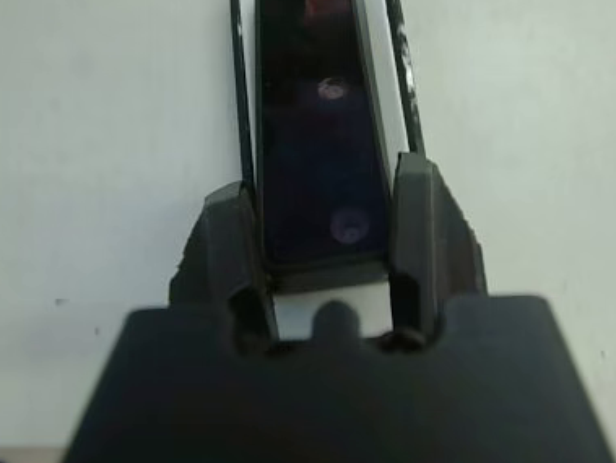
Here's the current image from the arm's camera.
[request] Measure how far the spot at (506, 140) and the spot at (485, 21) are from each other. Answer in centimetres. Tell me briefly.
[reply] The distance is about 4.2 cm.
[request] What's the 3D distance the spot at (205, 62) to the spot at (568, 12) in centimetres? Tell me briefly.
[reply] 12.3 cm
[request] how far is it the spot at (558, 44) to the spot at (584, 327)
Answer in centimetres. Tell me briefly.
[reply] They're about 9.0 cm apart.
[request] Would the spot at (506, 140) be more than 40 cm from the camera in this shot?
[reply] no
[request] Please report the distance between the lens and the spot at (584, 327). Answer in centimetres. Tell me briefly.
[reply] I'd estimate 13.3 cm.
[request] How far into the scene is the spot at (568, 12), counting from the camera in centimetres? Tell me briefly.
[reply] It's about 15.0 cm away.
